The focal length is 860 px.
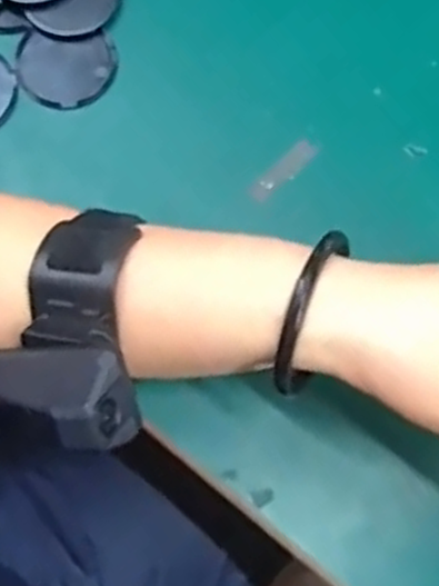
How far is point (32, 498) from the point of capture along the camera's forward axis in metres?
0.540

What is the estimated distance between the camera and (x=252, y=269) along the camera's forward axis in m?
0.302

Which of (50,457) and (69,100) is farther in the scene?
(50,457)

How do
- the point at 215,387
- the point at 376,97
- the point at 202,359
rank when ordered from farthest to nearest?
the point at 376,97 > the point at 215,387 > the point at 202,359

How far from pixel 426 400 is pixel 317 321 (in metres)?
0.042

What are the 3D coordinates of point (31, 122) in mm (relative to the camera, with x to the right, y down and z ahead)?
(-94, -85, 425)

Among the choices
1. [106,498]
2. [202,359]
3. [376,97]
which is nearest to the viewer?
[202,359]

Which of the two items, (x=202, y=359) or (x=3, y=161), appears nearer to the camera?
(x=202, y=359)

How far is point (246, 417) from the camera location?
0.398 m

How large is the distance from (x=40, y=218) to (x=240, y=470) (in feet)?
0.482

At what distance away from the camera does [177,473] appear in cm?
56.5

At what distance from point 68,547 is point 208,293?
289 millimetres

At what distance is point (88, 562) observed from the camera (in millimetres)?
532

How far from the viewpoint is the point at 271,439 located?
0.398 meters

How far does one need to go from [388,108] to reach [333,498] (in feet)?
0.629

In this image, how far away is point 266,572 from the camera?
59.8 centimetres

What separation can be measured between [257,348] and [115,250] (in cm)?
6.1

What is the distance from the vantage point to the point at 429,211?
42.7 cm

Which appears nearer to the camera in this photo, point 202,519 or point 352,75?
point 352,75

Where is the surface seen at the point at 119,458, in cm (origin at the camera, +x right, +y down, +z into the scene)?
(-6.3, 10.2, 55.8)

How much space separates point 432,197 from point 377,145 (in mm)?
38

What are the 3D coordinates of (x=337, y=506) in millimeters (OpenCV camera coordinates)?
(52, 93, 398)

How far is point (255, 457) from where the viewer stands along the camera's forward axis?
0.398 metres
